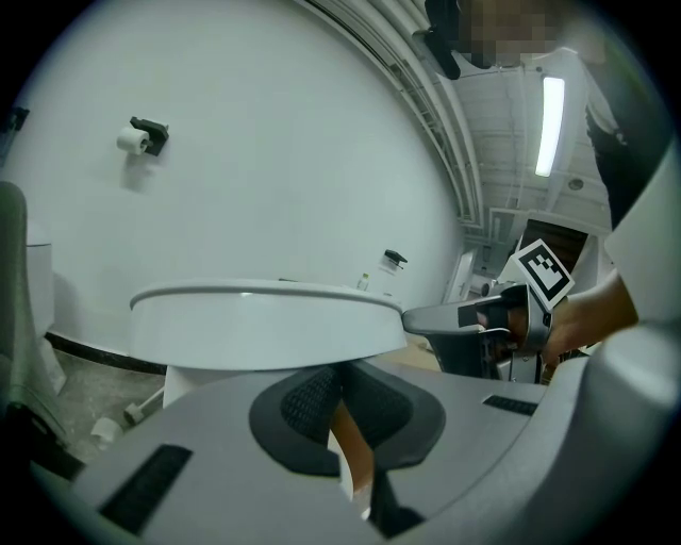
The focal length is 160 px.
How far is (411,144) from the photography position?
1262mm

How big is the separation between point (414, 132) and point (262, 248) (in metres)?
1.852

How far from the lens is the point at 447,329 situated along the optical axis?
134 mm

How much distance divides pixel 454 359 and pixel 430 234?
2157 millimetres

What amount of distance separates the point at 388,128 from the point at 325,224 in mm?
1050

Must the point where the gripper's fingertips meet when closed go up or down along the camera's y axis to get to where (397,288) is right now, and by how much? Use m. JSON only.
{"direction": "down", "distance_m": 0.110}

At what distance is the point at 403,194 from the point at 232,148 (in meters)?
1.368

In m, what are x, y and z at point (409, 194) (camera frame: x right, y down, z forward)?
(0.691, -0.777, 1.401)

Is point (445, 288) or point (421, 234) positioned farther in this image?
point (445, 288)

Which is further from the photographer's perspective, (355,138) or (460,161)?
(460,161)

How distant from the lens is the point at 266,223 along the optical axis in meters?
0.721

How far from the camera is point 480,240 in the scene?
10.198 feet

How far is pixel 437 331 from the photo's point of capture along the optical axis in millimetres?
140

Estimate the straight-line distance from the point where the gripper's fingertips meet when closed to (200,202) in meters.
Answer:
0.790

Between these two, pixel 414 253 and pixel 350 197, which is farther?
pixel 414 253

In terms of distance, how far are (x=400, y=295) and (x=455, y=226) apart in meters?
2.129

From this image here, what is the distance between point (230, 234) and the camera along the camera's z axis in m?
0.632

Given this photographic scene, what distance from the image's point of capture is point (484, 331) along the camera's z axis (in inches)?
4.48

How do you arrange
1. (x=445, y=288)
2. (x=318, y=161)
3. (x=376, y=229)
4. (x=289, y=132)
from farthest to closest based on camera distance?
(x=445, y=288) → (x=376, y=229) → (x=318, y=161) → (x=289, y=132)

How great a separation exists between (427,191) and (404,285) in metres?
1.153

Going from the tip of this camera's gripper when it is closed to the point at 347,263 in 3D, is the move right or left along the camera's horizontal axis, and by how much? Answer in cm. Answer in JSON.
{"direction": "right", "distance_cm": 5.8}

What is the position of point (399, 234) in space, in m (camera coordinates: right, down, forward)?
(0.584, -0.374, 1.451)

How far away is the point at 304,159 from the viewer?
0.742m

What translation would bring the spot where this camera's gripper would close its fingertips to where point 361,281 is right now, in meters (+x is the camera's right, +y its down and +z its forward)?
(0.118, -0.012, 0.755)

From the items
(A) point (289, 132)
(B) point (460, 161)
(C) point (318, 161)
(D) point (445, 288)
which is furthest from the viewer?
(D) point (445, 288)

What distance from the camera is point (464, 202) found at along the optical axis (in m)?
2.263

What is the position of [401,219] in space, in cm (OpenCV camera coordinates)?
(60.0, -51.2, 141.9)
